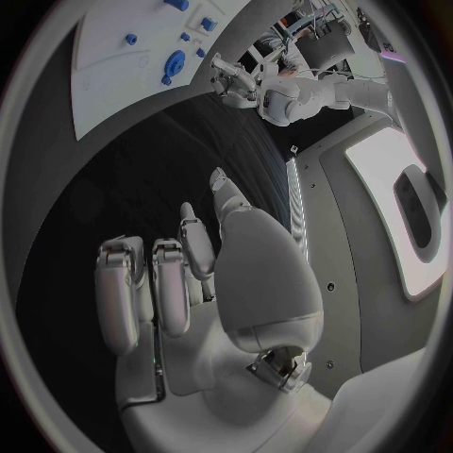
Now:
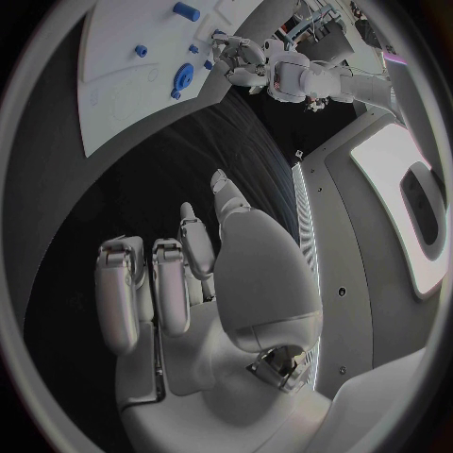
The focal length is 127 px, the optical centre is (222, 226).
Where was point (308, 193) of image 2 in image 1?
[301, 189]
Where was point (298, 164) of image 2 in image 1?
[293, 159]
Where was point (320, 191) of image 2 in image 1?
[313, 187]
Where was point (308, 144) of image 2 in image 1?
[303, 141]
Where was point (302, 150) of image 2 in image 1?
[297, 146]
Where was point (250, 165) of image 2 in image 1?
[244, 156]
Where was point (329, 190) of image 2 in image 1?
[323, 186]
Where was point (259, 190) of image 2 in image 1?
[251, 181]
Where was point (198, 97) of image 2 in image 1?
[191, 85]
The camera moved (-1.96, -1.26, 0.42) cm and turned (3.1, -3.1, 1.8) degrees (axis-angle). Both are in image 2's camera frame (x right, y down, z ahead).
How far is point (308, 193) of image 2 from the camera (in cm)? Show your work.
Same point in image 1: (301, 189)
Lens distortion: too large to triangulate
Depth by eye ≈ 210.3 cm
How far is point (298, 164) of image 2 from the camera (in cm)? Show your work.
Same point in image 1: (293, 159)
Lens distortion: too large to triangulate
Depth by eye ≈ 291.0 cm
